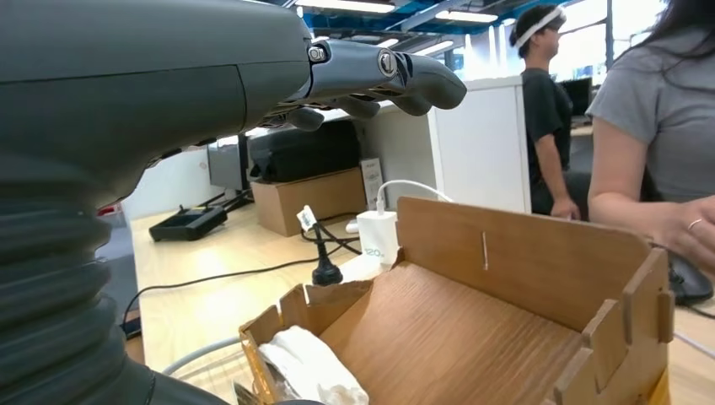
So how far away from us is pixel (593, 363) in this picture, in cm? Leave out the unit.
14.1
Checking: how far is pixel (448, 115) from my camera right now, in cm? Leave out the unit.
52.1
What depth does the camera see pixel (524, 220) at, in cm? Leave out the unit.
21.7
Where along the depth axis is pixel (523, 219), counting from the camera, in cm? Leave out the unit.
21.8
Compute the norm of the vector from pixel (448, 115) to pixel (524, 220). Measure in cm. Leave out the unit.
33.4
